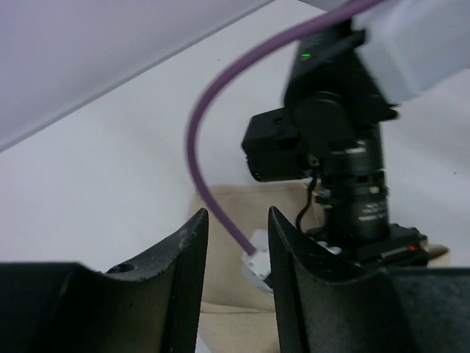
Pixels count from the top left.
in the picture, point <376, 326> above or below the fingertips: below
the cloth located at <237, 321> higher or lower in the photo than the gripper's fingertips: lower
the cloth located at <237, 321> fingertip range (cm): 20.3
